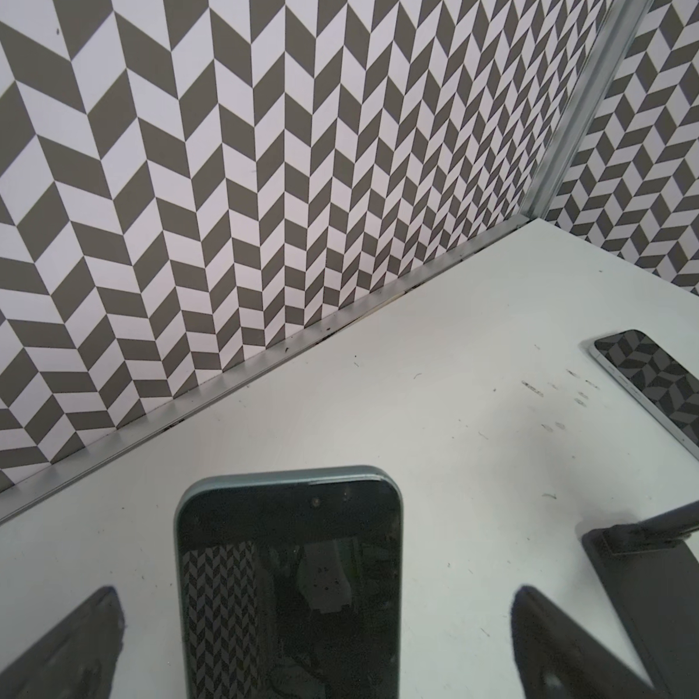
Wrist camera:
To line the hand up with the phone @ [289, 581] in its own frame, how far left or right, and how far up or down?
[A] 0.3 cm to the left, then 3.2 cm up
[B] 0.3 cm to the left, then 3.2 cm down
B
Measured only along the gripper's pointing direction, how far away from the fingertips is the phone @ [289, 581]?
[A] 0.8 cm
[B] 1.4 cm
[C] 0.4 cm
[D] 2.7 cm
D
